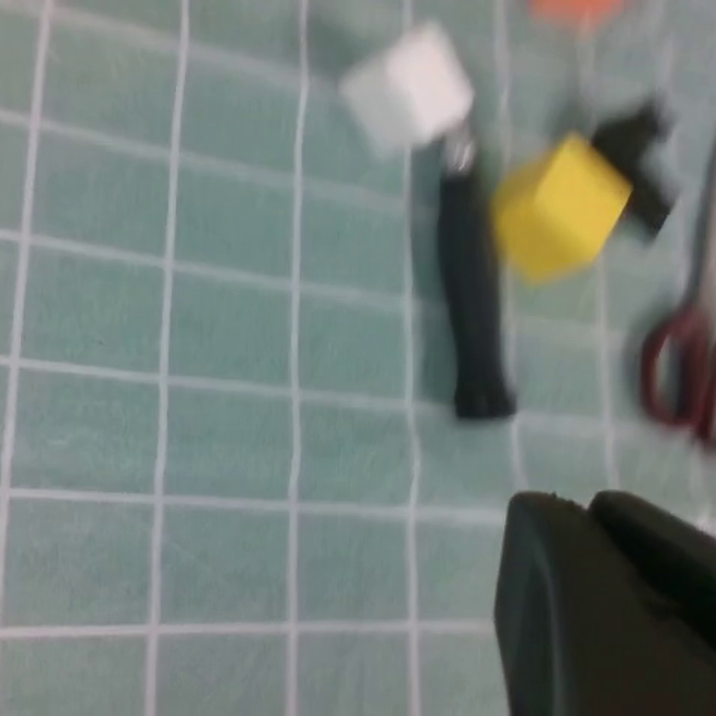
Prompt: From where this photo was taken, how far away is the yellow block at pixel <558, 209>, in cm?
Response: The depth is 34.5 centimetres.

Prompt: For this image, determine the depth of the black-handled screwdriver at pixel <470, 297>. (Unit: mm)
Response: I'd say 336 millimetres.

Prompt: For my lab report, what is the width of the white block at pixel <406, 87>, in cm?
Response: Around 4.4 centimetres, I'd say.

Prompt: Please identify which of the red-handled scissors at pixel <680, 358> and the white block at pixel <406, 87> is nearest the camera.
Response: The closer one is the white block.

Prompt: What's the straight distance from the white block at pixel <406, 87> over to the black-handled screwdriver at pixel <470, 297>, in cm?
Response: Close to 7.9 centimetres.

